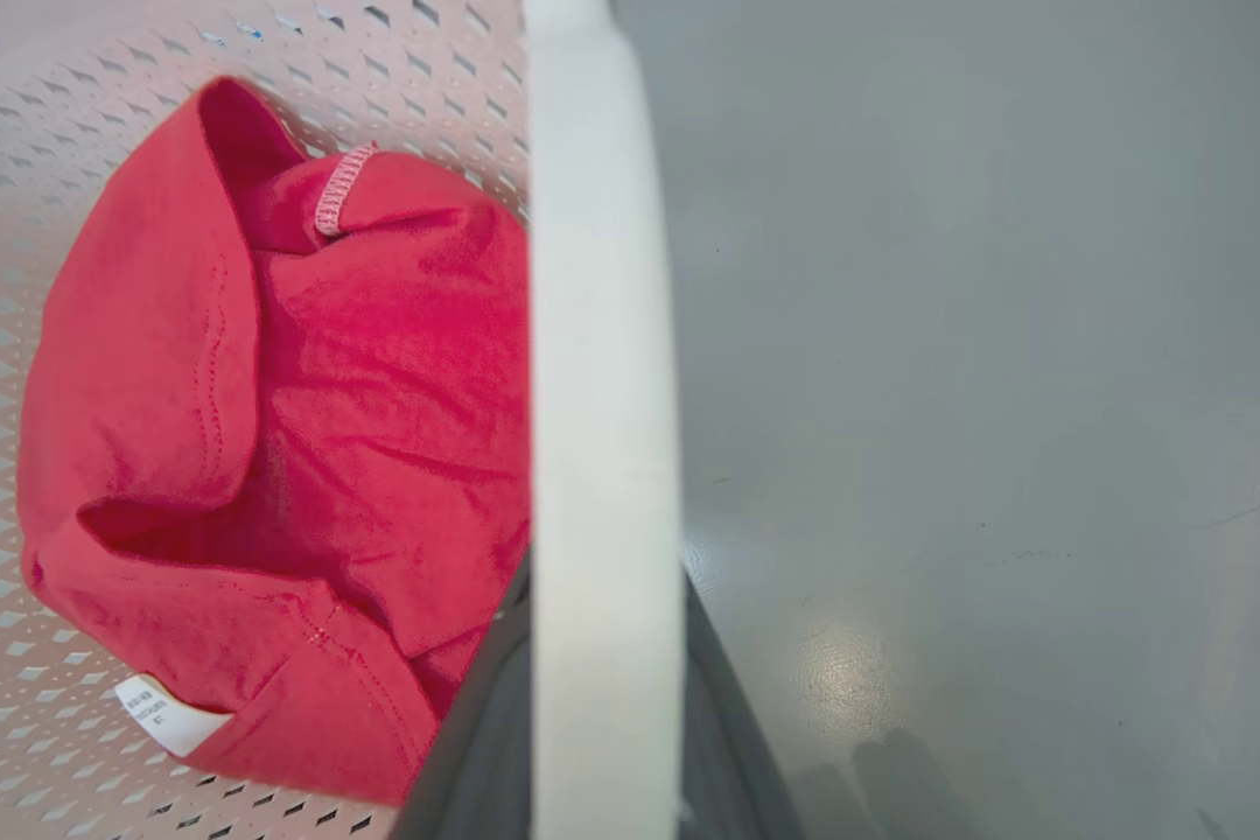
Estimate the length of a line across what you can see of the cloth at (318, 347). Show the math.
True size ≈ 15.6 cm
Opposite edges: (172, 693), (400, 155)
Apparent size = sqrt((400 - 172)^2 + (693 - 155)^2) = 584 px
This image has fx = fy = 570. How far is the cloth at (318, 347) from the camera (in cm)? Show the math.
Depth = focal length * true size / apparent size = 570 * 15.6 / 584 = 15.2 cm
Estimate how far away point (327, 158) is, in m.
0.14
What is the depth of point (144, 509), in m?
0.14
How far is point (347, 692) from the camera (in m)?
0.16
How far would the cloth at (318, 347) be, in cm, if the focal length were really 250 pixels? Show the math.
Depth = focal length * true size / apparent size = 250 * 15.6 / 584 = 6.7 cm
